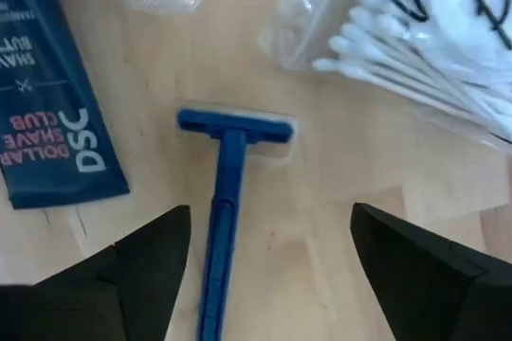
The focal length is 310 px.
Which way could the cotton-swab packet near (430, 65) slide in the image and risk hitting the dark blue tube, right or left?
left
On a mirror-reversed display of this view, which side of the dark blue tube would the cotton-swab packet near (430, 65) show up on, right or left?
left
